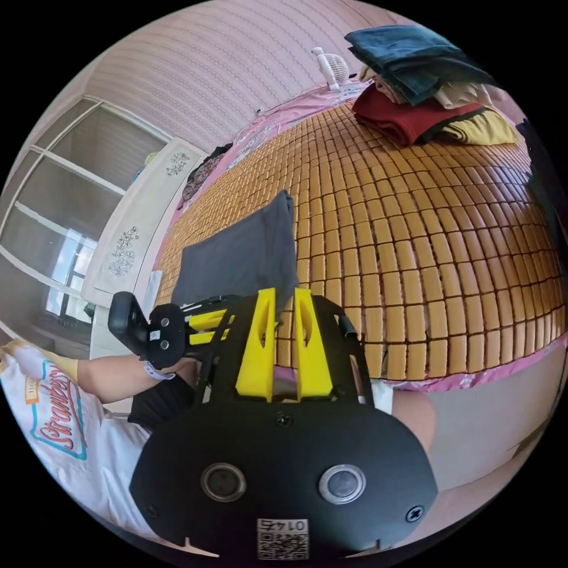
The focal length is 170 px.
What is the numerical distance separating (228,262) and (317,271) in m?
0.246

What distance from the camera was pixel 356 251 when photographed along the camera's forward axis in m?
0.228

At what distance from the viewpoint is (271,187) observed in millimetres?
441

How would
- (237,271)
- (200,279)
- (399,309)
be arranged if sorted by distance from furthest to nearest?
(200,279) → (237,271) → (399,309)

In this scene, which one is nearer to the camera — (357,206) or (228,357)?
(228,357)

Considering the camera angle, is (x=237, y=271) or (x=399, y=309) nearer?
(x=399, y=309)

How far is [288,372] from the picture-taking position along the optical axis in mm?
242

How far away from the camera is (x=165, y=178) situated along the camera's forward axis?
1.265 meters

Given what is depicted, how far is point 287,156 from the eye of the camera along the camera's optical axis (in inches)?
17.80

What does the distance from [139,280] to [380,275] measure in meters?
1.665

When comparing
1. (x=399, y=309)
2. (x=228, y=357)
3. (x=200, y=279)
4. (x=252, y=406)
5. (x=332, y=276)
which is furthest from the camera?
(x=200, y=279)

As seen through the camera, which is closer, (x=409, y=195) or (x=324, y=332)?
(x=324, y=332)

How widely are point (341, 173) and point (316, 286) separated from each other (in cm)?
25.4

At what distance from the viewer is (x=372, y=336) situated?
0.601ft

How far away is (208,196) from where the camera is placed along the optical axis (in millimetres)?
826

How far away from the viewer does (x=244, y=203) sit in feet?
1.654

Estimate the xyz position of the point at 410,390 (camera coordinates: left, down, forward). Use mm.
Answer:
(-165, 133, 157)

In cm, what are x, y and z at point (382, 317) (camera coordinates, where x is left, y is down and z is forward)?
(-12.0, 3.4, 18.3)

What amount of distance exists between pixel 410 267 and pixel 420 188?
0.480 feet

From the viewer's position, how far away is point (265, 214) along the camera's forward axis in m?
0.359

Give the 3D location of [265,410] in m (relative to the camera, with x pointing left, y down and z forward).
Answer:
(0.007, 0.040, 0.046)

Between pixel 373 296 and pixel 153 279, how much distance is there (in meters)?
1.211

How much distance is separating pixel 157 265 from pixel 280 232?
1354 millimetres
